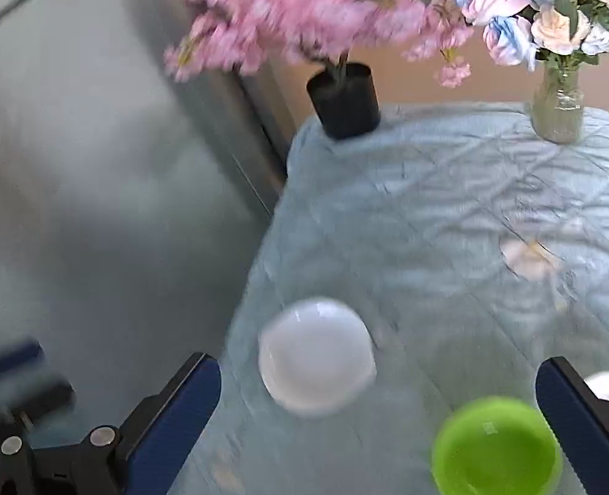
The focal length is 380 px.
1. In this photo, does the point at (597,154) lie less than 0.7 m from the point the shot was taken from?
Yes
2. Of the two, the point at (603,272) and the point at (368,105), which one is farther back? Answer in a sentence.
It's the point at (368,105).
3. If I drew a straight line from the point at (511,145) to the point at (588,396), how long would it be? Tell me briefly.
~0.585 m
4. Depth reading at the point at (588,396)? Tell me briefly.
Approximately 0.067 m.
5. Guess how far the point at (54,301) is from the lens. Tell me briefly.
0.684 m, roughly.
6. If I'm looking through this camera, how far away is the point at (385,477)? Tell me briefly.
Somewhere near 0.346 m.
